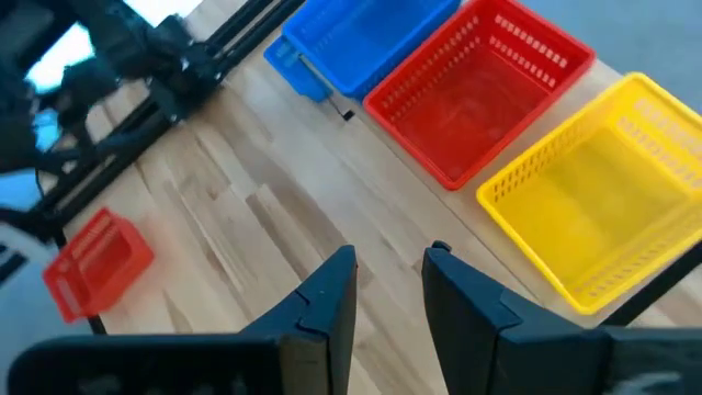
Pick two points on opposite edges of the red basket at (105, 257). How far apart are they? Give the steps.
Actual size ≈ 11.7 cm
Opposite edges: (68, 244), (121, 293)
Size in pixels = sqrt((121 - 68)^2 + (293 - 244)^2) = 72 px
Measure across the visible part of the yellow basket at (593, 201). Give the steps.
Actual size ≈ 11.5 cm
Opposite edges: (563, 124), (667, 263)
Size in pixels = sqrt((667 - 563)^2 + (263 - 124)^2) = 174 px
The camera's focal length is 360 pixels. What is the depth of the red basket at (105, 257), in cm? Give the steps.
Distance from the camera = focal length * actual size / size in pixels = 360 * 11.7 / 72 = 58.5 cm
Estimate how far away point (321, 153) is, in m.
0.56
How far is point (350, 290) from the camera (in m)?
0.08
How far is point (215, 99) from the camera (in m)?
0.64
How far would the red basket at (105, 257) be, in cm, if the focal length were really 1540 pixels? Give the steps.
Distance from the camera = focal length * actual size / size in pixels = 1540 * 11.7 / 72 = 250.2 cm
